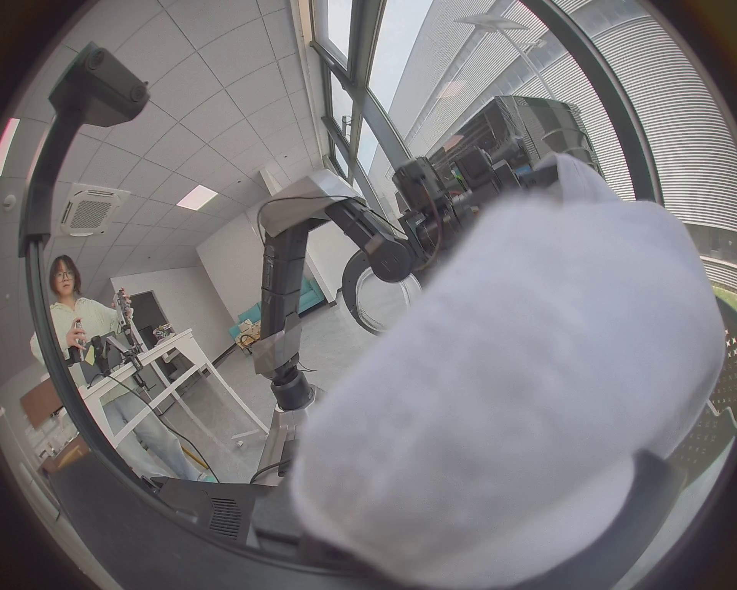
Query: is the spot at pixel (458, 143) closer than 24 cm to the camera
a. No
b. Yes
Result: a.
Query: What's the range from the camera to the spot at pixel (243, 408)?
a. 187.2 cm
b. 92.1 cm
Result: b.
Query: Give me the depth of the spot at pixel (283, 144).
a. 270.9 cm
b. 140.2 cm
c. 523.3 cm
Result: a.
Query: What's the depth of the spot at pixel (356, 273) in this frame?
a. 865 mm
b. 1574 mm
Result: a.
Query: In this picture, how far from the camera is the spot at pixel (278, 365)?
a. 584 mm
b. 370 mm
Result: b.
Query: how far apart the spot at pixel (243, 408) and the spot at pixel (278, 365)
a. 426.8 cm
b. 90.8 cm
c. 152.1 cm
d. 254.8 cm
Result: b.
